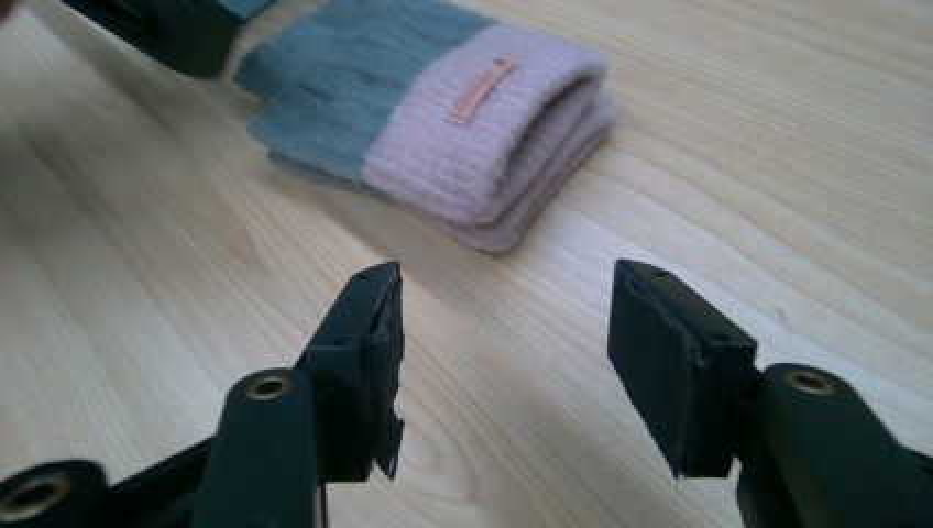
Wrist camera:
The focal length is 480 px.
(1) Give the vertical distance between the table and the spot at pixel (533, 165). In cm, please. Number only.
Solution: 2.0
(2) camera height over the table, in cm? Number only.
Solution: 15.2
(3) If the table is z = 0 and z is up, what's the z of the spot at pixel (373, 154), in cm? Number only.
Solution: 2.7
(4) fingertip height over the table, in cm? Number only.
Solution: 4.9
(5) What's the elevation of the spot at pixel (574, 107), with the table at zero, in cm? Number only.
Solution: 2.5
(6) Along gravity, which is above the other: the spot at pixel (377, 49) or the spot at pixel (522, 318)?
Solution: spot at pixel (377, 49)
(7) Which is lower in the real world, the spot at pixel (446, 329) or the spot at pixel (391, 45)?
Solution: spot at pixel (446, 329)
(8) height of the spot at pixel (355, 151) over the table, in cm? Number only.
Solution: 2.3
